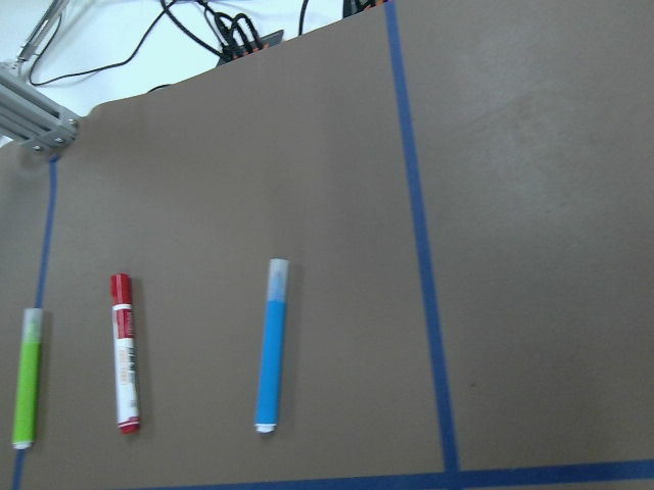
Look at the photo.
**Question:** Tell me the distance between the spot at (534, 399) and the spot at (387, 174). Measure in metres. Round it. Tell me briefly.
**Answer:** The spot at (534, 399) and the spot at (387, 174) sit about 0.20 meters from each other.

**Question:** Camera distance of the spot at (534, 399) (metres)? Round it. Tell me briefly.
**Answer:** The range from the camera to the spot at (534, 399) is 0.30 meters.

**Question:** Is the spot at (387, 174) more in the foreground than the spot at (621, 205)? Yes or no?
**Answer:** No.

